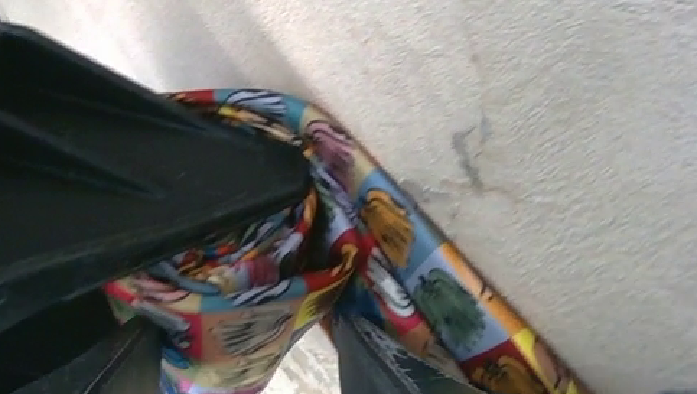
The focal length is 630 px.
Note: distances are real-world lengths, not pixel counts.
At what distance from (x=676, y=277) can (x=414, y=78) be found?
0.055m

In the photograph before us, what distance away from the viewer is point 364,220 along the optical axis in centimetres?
15.0

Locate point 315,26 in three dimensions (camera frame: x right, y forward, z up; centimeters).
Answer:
(-0.8, 14.0, 3.8)

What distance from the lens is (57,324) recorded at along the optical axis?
146mm

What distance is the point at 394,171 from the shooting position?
0.464 feet

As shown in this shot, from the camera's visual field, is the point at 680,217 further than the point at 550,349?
No

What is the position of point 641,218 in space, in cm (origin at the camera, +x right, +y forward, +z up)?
(4.3, 10.1, -0.3)

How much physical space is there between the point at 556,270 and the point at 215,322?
68 millimetres

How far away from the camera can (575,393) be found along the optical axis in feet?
0.410

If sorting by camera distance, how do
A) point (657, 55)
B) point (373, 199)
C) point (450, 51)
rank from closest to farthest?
1. point (657, 55)
2. point (450, 51)
3. point (373, 199)

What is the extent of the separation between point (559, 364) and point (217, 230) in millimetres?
74

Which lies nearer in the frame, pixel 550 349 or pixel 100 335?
pixel 550 349

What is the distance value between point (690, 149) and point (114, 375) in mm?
89

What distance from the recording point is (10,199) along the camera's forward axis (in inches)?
4.90

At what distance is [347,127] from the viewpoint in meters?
0.147

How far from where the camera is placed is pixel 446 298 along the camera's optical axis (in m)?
0.138

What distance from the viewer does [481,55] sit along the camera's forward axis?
11.0cm

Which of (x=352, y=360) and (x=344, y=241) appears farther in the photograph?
(x=344, y=241)

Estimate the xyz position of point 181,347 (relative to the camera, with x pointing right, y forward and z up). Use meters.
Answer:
(-0.038, 0.140, -0.034)

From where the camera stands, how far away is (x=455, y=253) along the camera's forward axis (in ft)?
0.446

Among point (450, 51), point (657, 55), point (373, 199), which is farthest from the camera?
point (373, 199)

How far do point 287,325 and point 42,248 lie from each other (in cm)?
5.7

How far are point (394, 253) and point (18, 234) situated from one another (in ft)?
0.268
